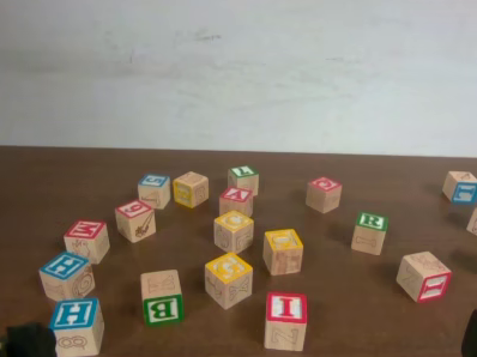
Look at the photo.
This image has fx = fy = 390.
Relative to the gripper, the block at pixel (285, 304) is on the right.
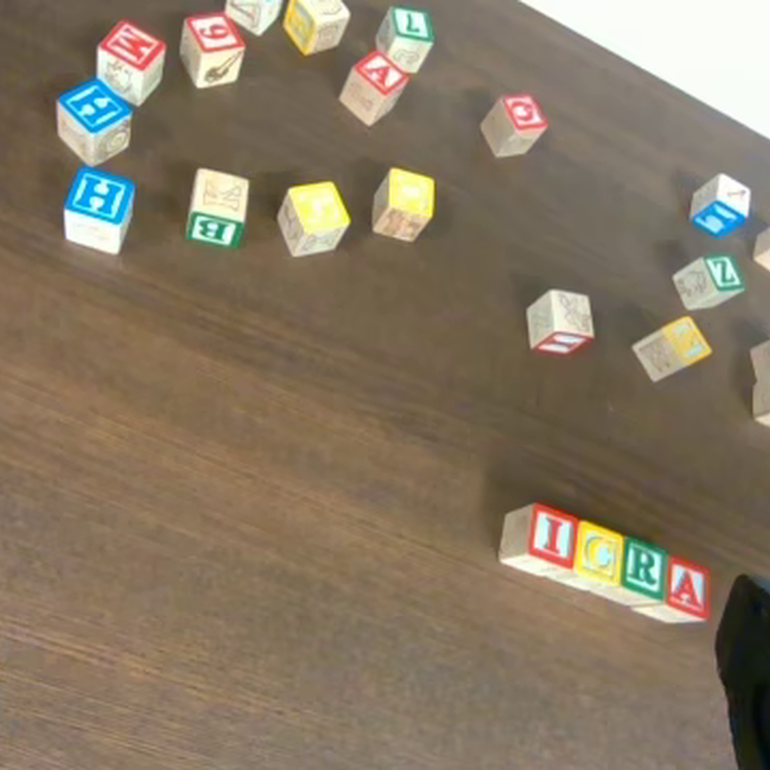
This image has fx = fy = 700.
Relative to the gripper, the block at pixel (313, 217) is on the left.
